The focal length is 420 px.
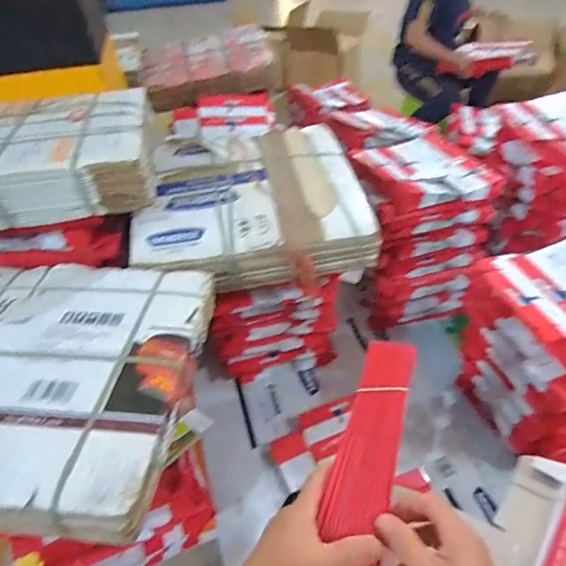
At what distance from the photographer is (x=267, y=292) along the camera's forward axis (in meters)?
1.010

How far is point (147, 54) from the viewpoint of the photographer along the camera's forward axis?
1713mm

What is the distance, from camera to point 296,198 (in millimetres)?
905

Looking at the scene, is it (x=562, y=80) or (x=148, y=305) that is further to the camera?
(x=562, y=80)

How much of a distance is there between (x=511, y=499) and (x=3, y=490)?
0.638 m

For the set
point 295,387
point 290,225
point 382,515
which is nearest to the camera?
point 382,515

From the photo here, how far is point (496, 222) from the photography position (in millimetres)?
1357

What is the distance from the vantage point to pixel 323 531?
371 mm

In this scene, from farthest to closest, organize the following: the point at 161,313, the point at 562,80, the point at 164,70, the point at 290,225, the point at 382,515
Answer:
the point at 562,80 > the point at 164,70 > the point at 290,225 > the point at 161,313 > the point at 382,515

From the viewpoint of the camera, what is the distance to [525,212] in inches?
51.34

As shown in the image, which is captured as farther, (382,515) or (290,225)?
(290,225)

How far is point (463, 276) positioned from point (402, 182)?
1.307 feet

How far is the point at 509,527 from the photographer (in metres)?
0.499

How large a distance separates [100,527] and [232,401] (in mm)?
703

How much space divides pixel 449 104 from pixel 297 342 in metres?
1.574

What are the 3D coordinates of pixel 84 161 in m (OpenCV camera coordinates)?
(-0.370, -0.226, 0.781)

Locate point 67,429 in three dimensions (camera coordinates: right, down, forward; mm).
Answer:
(-295, 200, 570)

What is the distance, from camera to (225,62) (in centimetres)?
150.6

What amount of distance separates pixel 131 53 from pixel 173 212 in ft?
3.466

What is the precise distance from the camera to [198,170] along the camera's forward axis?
101.4 cm

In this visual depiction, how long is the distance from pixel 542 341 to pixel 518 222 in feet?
2.228

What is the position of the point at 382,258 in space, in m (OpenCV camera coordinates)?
(0.284, -0.070, 1.194)

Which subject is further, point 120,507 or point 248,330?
point 248,330
